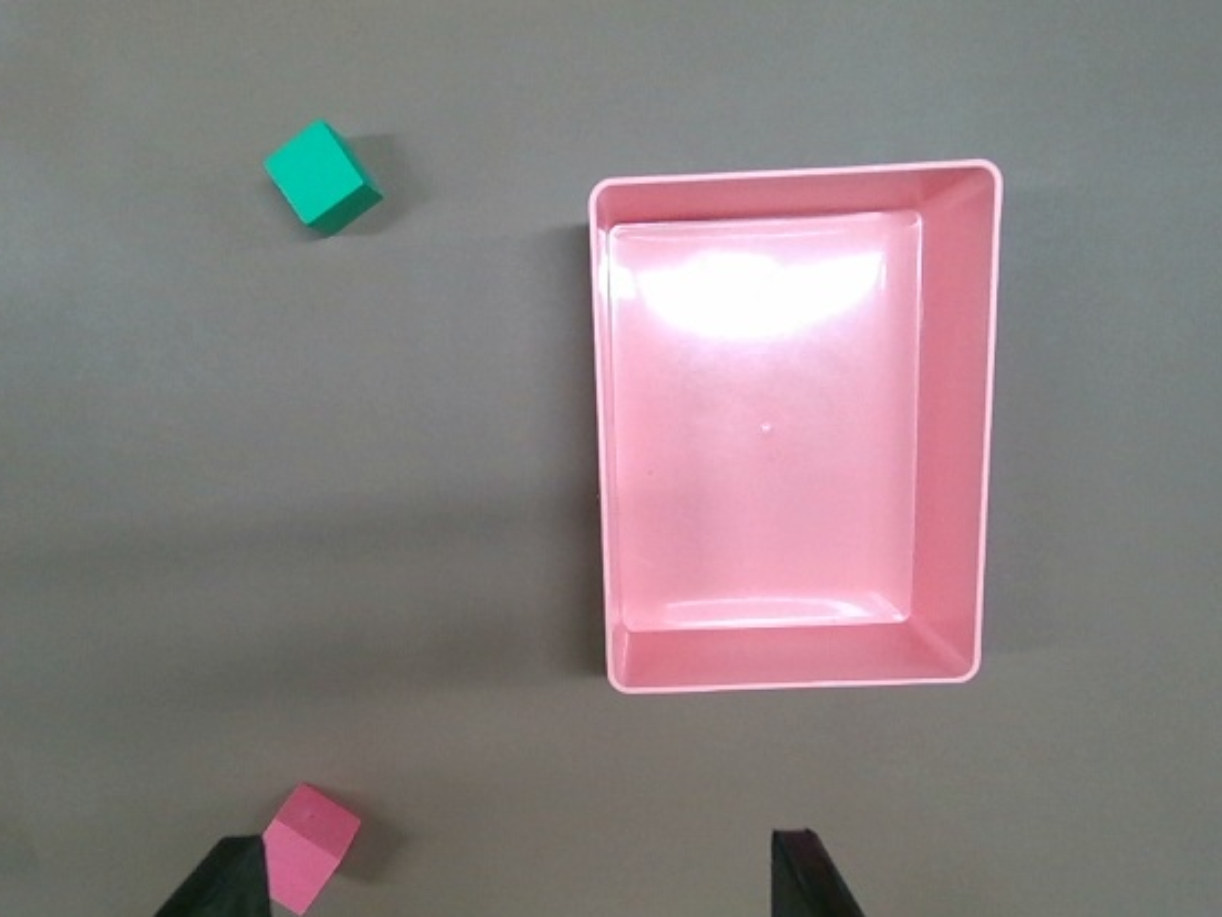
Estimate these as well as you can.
1. Say how far the red cube near <310, 845> is from the green cube near <319, 175>. [cm] Roughly is fine. Return JSON.
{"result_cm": 48}
2. Tell me how wide the green cube near <319, 175> is. [cm] Roughly is fine. Return JSON.
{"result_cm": 5}
3. camera to the green cube near <319, 175> distance pls
[cm] Roughly is fine. Return JSON.
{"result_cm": 55}
4. Let me know the depth of the pink bin. [cm] Roughly is fine. Return JSON.
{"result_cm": 57}
